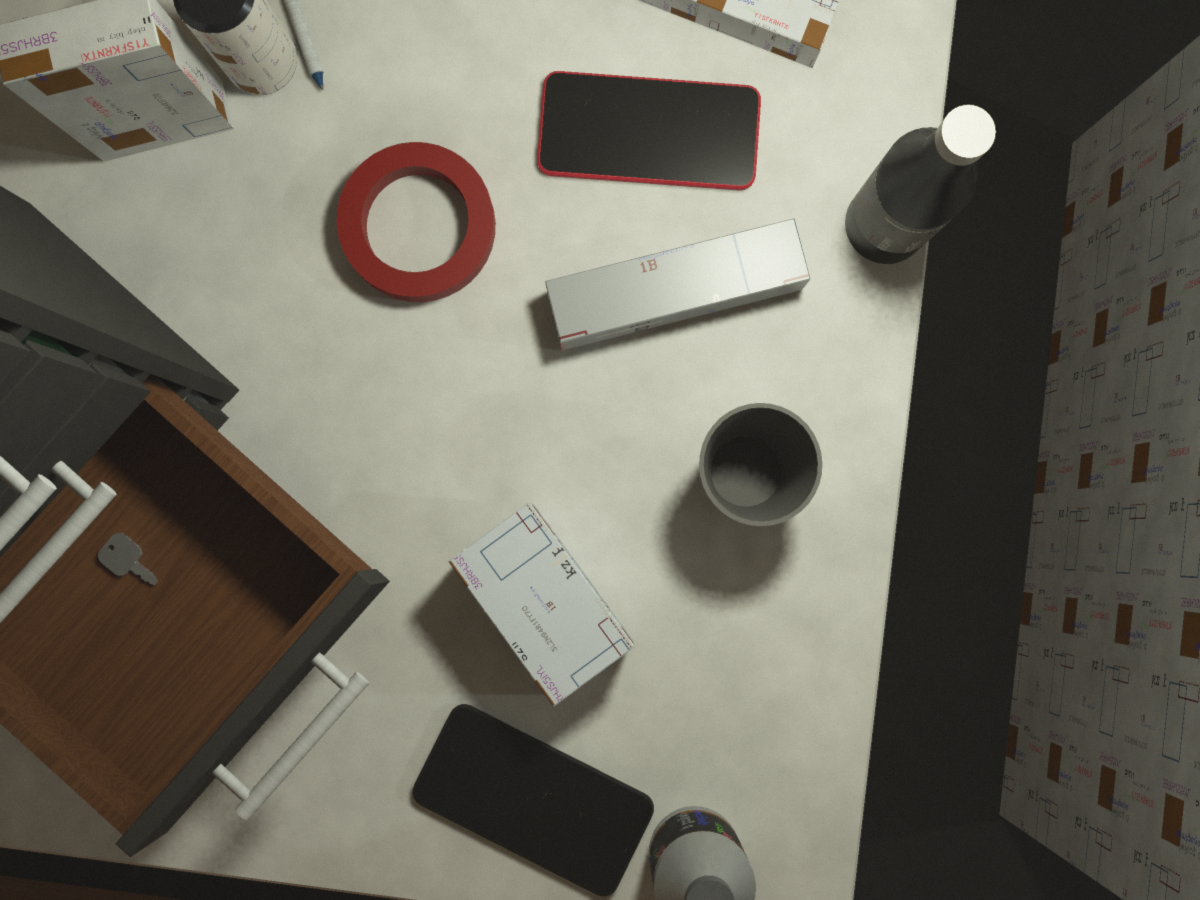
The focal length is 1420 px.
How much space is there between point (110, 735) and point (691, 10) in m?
0.635

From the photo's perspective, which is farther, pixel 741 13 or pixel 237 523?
pixel 741 13

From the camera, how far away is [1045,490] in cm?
177.8

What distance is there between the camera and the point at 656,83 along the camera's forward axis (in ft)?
3.372

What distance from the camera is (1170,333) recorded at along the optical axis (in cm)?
143.5

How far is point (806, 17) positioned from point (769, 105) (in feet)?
0.223

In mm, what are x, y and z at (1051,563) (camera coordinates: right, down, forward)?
(546, 137, 1718)

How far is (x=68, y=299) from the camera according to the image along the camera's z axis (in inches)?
29.47

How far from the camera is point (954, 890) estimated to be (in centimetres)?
179.1

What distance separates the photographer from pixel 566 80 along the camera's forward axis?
3.373ft

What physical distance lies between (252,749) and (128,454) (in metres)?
0.235

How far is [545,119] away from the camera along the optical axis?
102.6 centimetres

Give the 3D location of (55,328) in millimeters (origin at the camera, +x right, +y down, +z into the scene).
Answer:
(-264, -59, 689)

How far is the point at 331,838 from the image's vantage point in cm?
100.1

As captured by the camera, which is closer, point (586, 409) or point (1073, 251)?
point (586, 409)

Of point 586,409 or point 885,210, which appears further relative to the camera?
point 586,409

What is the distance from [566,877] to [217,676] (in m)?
0.282
